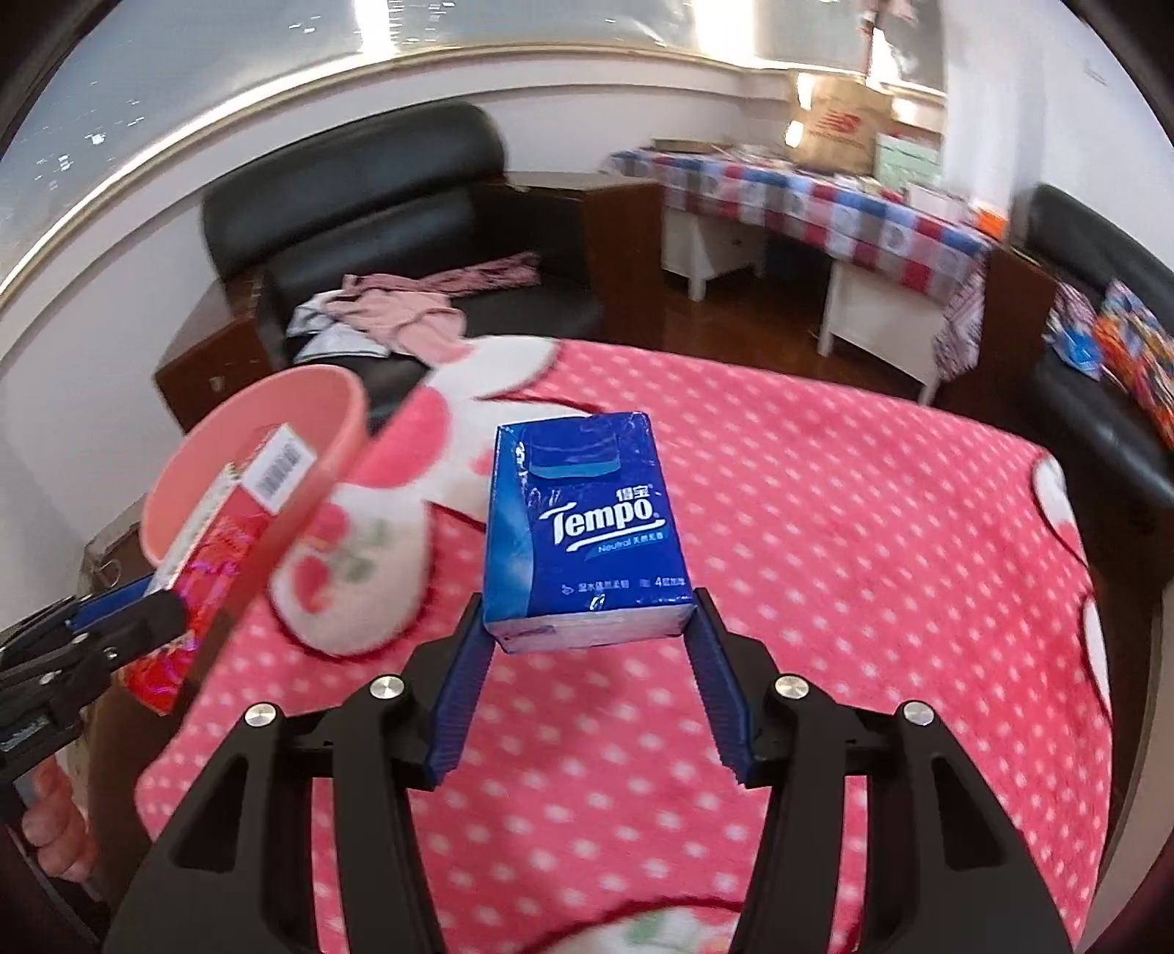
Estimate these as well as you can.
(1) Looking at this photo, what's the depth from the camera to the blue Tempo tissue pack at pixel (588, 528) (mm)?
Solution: Roughly 120 millimeters.
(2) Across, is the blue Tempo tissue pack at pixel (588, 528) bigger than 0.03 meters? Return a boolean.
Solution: True
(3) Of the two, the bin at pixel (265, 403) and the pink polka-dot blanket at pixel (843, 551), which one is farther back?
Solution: The bin.
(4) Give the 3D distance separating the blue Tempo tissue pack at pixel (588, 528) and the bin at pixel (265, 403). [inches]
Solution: Roughly 15.4 inches.
